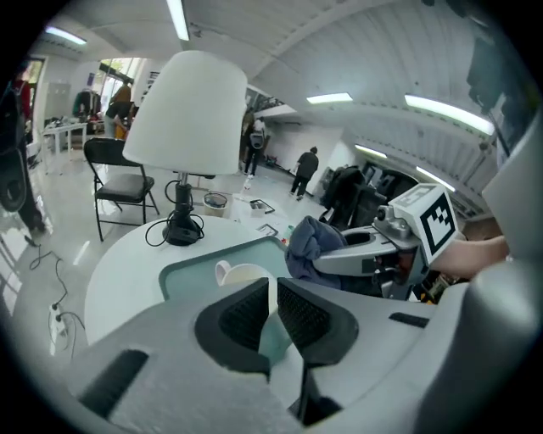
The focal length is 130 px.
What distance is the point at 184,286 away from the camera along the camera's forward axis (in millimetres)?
193

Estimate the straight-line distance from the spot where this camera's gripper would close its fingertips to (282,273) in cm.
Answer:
23.5

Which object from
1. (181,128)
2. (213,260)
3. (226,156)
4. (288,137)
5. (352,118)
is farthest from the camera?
(288,137)

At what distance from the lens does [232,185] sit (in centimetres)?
253.3

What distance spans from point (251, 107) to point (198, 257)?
5.578 meters

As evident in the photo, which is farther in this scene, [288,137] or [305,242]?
[288,137]

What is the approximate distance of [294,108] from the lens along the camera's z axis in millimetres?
3346

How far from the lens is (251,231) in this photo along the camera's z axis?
0.423 metres

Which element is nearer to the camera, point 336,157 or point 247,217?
point 247,217

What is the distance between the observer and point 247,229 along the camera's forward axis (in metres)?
0.427

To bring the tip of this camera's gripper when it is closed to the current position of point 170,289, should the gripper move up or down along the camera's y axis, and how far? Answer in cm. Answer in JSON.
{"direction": "down", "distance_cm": 7.8}

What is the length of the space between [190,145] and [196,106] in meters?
0.050

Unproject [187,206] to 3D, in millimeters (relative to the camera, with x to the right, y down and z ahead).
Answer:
(-190, -22, 258)

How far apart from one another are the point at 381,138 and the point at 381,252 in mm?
4645

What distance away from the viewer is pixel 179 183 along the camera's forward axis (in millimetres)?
231

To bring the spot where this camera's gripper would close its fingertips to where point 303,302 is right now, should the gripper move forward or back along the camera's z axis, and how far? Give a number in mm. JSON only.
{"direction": "back", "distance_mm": 35}

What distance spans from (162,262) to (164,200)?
5.038 ft

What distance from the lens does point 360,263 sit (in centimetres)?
12.1

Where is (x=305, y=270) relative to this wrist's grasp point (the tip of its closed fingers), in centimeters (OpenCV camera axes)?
(3.8, 1.9, 4.9)

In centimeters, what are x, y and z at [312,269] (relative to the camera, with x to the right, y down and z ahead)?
(5.4, 7.1, 15.6)

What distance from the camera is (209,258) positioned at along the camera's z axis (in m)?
0.269

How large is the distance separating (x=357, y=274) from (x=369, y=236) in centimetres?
6.2

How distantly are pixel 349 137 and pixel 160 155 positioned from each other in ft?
16.953

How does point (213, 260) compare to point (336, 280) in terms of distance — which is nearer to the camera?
point (336, 280)

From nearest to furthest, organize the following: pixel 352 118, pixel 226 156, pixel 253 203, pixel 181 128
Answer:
pixel 181 128, pixel 226 156, pixel 253 203, pixel 352 118

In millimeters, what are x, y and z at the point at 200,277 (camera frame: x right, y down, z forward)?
(-142, 124, 224)

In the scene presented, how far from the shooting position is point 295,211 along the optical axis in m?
2.743
